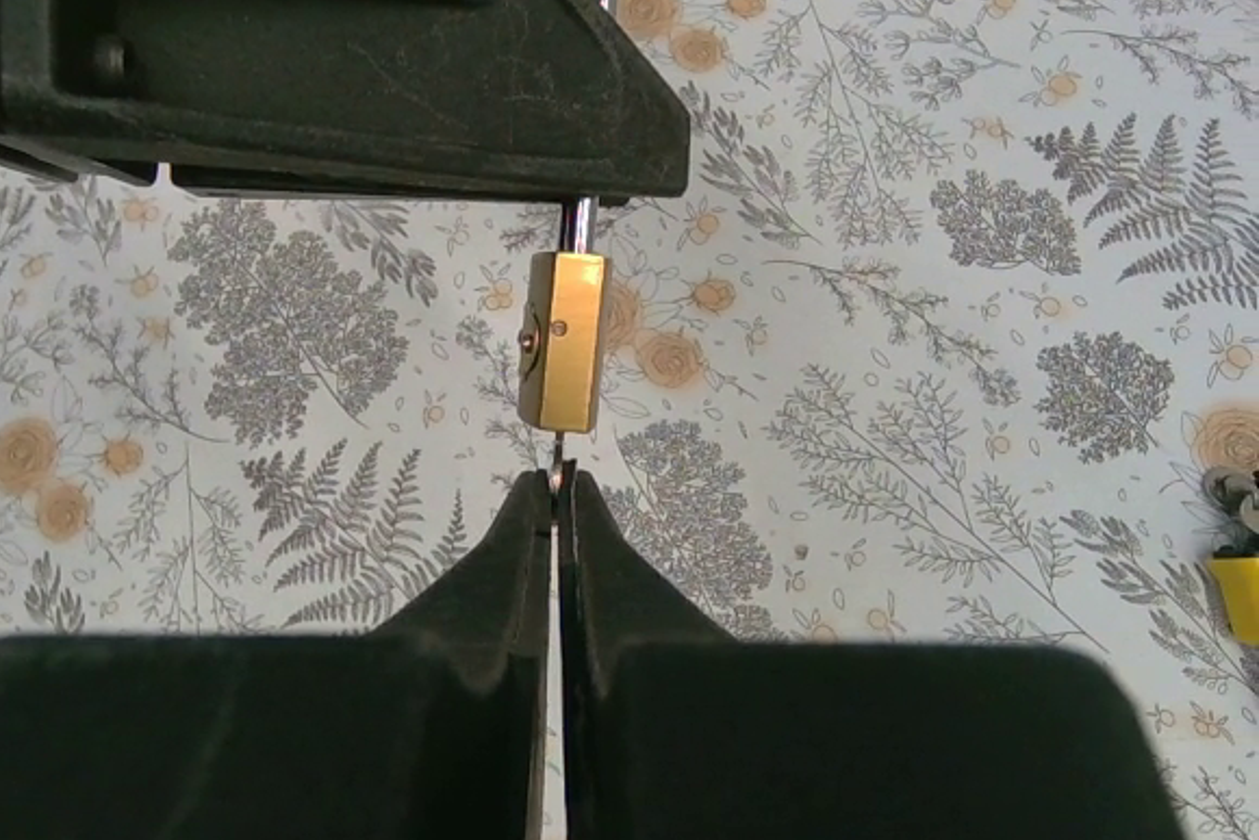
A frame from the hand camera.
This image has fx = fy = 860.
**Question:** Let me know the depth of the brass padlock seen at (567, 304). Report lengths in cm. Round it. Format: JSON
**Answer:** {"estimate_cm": 12}

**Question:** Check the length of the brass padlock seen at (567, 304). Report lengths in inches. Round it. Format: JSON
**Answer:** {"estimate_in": 1}

